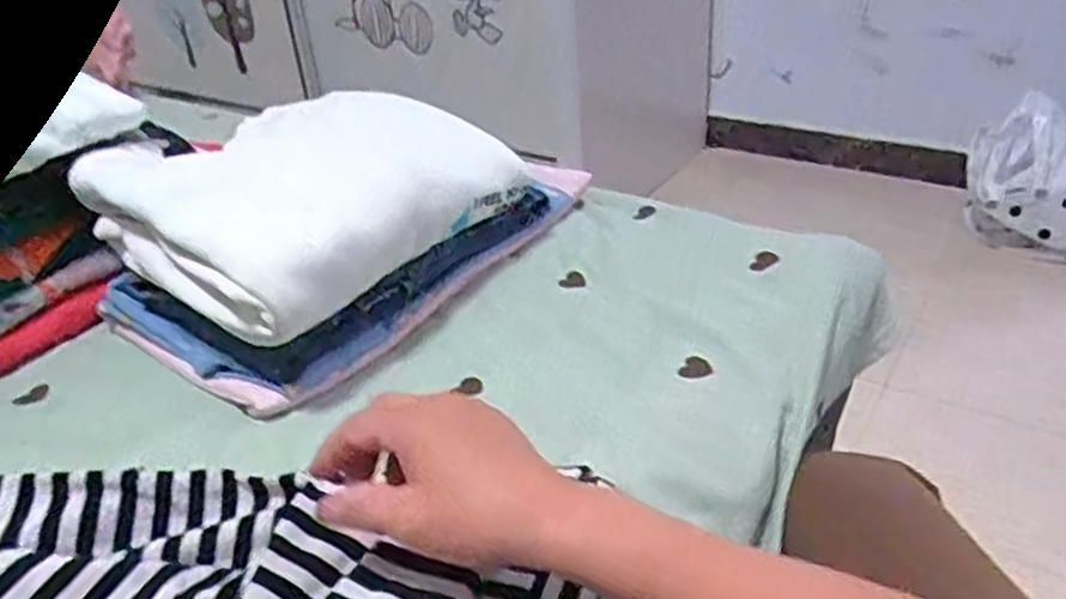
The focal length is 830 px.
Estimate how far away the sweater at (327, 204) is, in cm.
65.7
